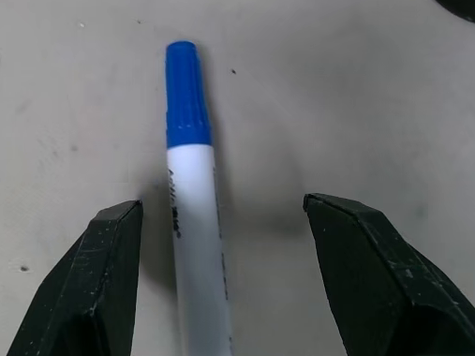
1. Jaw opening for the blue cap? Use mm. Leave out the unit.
11
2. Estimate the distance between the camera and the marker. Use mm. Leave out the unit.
98
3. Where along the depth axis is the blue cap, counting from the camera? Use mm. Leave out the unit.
106
